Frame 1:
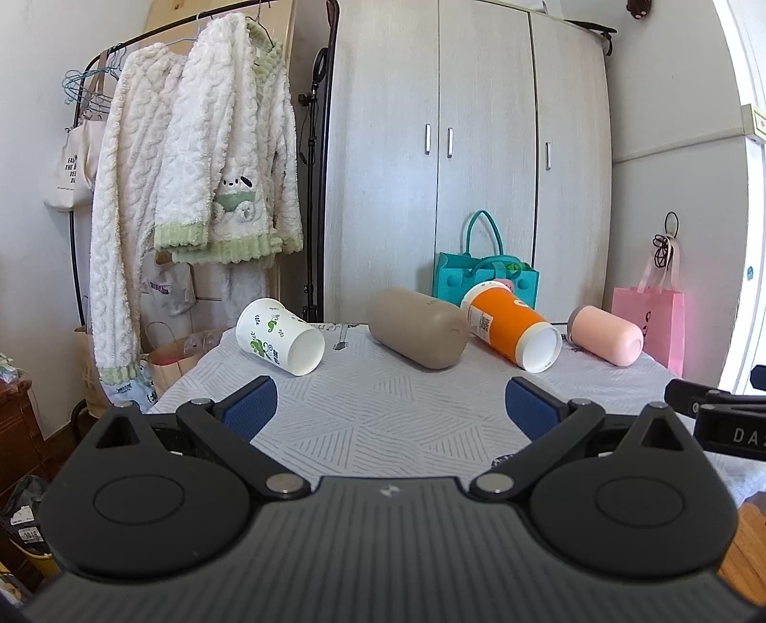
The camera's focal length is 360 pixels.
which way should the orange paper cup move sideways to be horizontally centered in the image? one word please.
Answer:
left
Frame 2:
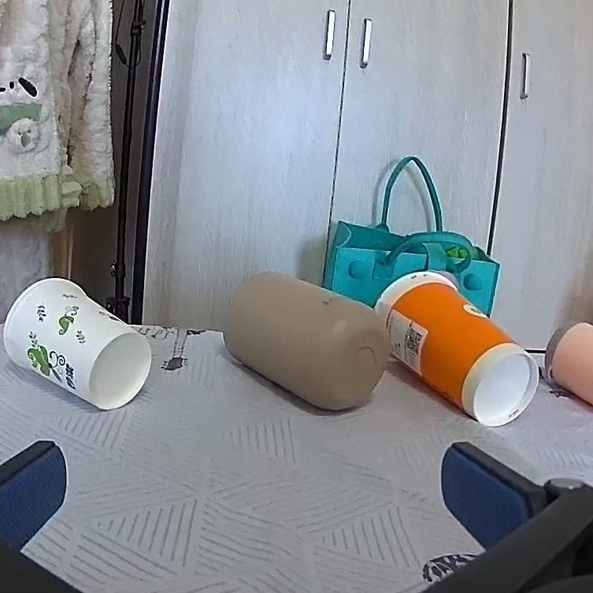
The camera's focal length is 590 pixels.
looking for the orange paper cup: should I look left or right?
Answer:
right
